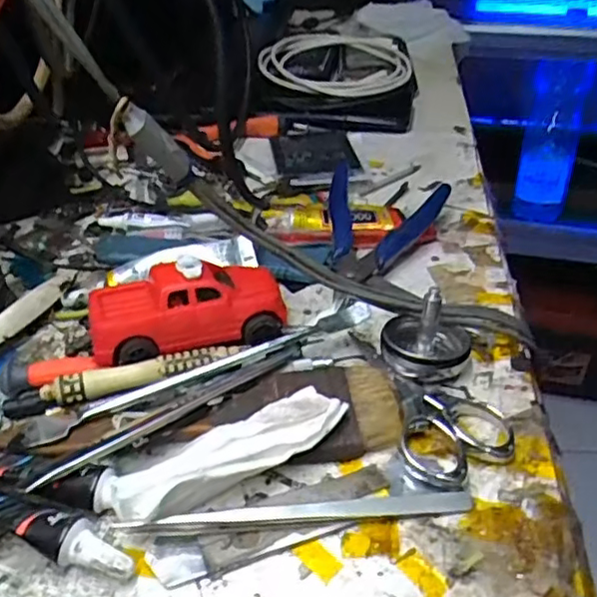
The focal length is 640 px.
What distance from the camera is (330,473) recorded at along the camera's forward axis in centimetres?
26.0

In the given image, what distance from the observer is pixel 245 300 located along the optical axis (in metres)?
0.31

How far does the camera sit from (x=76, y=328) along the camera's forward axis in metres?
0.34

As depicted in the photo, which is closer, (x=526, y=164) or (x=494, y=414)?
(x=494, y=414)

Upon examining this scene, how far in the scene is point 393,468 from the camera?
25.7 centimetres

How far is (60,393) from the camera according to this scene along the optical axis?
27.8 cm

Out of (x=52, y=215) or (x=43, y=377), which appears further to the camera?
(x=52, y=215)

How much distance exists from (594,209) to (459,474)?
3.410 feet

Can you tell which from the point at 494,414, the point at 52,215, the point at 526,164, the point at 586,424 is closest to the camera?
the point at 494,414

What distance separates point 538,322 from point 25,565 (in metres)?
1.21

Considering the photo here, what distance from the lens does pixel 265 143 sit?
525 millimetres

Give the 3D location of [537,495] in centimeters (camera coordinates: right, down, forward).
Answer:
(9.2, 7.6, 24.6)

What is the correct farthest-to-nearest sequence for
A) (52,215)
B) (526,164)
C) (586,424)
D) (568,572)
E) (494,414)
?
(586,424) → (526,164) → (52,215) → (494,414) → (568,572)

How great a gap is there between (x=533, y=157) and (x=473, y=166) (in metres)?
0.63

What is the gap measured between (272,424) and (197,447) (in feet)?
0.11

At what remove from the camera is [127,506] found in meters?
0.23

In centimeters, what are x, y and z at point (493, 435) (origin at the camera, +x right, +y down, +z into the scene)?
(8.3, 5.9, 27.3)

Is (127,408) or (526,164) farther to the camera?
(526,164)

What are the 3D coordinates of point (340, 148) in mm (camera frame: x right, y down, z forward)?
(34, -120, 510)

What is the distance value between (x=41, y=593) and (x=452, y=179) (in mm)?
367

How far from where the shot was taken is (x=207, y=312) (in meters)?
0.30

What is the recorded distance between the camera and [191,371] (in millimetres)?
290

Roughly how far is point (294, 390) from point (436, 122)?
33.6cm
